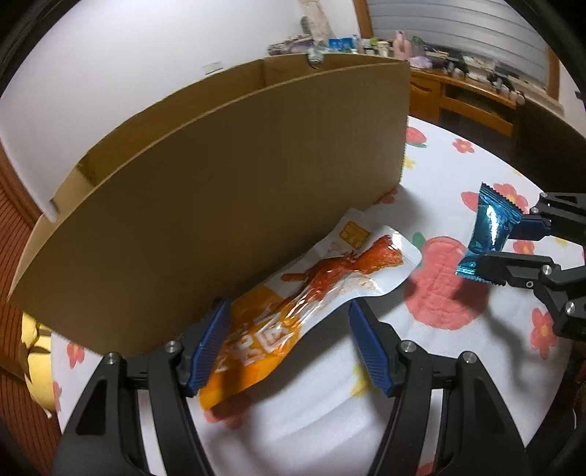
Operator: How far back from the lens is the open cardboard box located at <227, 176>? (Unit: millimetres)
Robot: Approx. 93 mm
